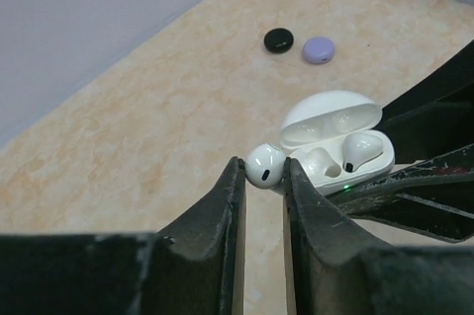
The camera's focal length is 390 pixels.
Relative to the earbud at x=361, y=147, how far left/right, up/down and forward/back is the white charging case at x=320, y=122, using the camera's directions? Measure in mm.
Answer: Left: 17 mm / up: 10 mm / forward: 4 mm.
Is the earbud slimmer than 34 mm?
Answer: Yep.
